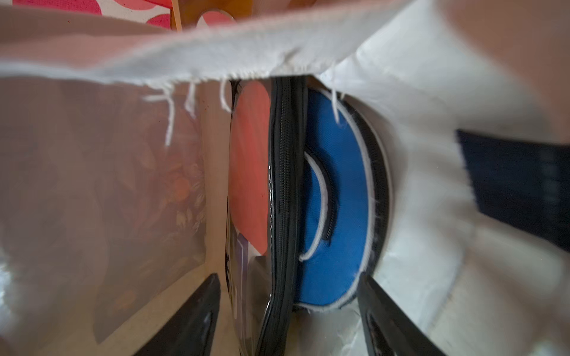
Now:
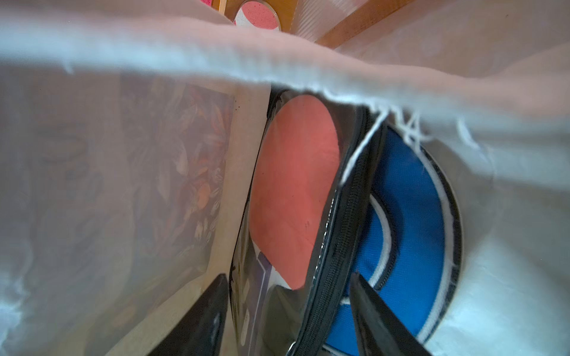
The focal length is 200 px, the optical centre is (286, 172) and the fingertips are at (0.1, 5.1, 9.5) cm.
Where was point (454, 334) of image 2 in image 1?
[393, 262]
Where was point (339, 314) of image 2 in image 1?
[300, 267]
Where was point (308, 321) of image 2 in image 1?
[275, 277]
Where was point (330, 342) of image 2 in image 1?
[305, 300]
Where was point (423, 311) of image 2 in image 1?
[360, 247]
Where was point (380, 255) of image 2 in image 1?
[320, 207]
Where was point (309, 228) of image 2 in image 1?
[263, 197]
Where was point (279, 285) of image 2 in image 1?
[254, 255]
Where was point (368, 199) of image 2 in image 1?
[303, 156]
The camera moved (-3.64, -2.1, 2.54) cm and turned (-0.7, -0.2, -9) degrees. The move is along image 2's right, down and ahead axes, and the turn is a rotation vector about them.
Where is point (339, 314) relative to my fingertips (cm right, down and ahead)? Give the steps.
Match in image 1: (300, 267)
Lens distortion: small
Corrected for the turn = (300, 267) rotated by (0.7, 0.2, 9) degrees = (286, 265)
Shift in x = 286 − 339 = -53 px
Pixels from centre = 286 − 286 = 0 px
Depth = (focal length × move right − pixels from centre × move ahead) / shift = (200 × (-3.64) − 0 × 2.54) / (-53) = (-728 − 0) / (-53) = -728 / (-53) = 13.7 cm
Right of the camera ≈ 3.6 cm
Down from the camera ≈ 9.1 cm
Offset = (right, down, depth) − fingertips = (3.6, 9.1, 13.7) − (0.1, 5.1, 9.5) = (3.5, 4.0, 4.2) cm
Would the fingertips close on that exact spot? no
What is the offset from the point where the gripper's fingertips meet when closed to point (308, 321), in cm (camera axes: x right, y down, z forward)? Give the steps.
Match in image 1: (275, 277)
Lens distortion: small
Corrected for the turn = (275, 277) rotated by (0.7, 0.2, 9) degrees = (260, 271)
Shift in y = 271 − 321 = -50 px
Pixels from centre = 271 − 172 = 99 px
Depth = (focal length × move down − pixels from centre × move ahead) / shift = (200 × (-2.1) − 99 × 2.54) / (-50) = (-420 − 251.46) / (-50) = -671.46 / (-50) = 13.4 cm
Right of the camera ≈ 1.5 cm
Down from the camera ≈ 9.4 cm
Offset = (right, down, depth) − fingertips = (1.5, 9.4, 13.4) − (0.1, 5.1, 9.5) = (1.4, 4.3, 3.9) cm
Would the fingertips close on that exact spot? no
